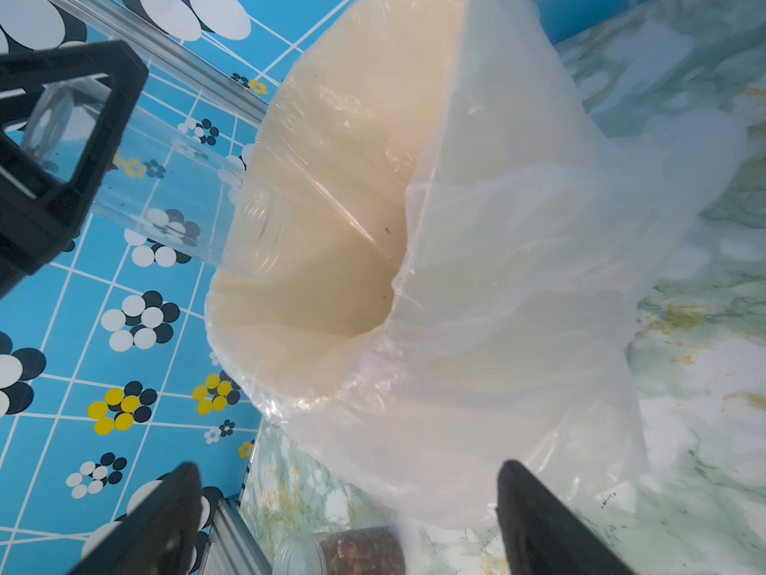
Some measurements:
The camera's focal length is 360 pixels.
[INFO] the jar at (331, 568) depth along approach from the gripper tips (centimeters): 12
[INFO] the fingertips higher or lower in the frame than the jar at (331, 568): higher
